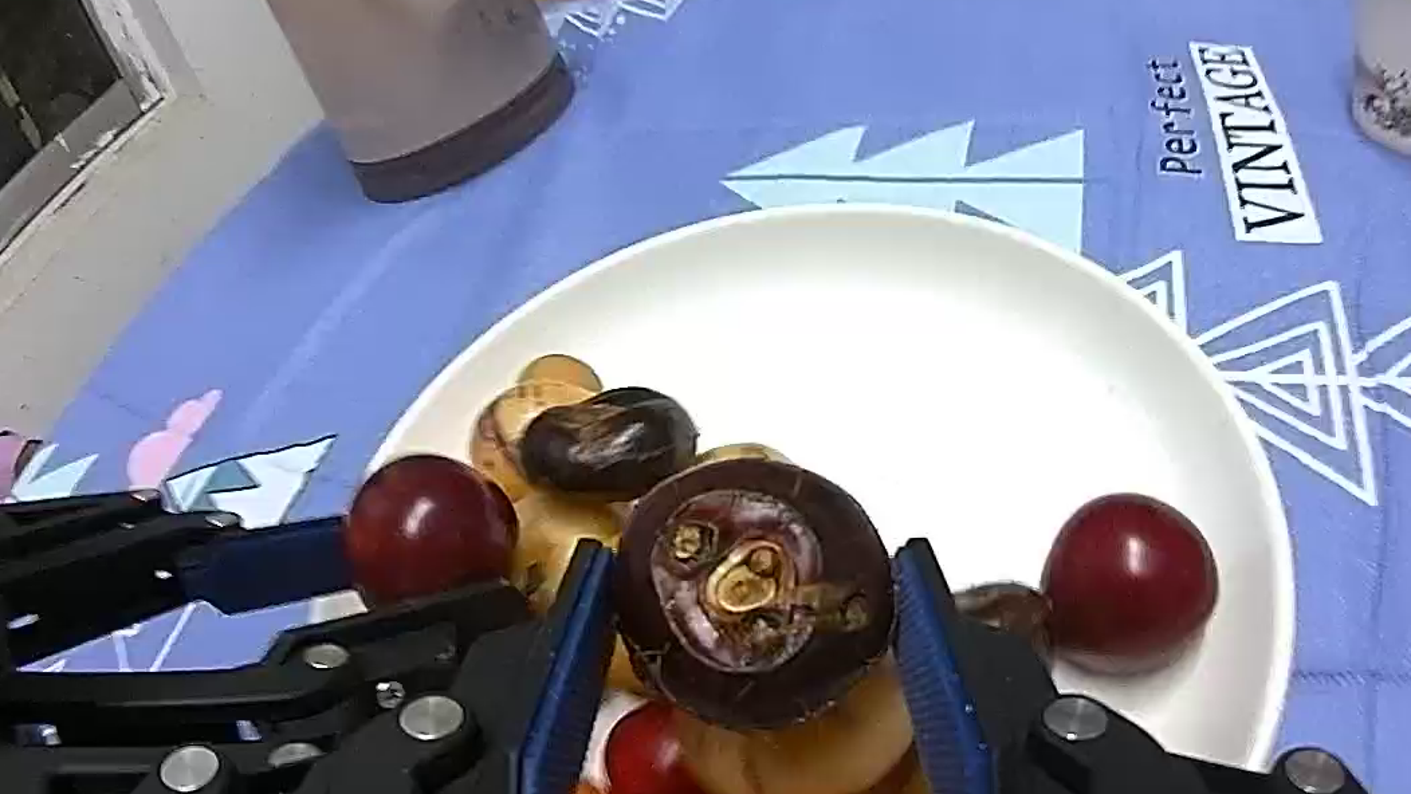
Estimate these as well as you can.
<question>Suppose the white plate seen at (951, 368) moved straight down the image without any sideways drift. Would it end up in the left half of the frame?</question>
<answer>no</answer>
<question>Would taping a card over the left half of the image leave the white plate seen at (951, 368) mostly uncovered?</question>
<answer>yes</answer>
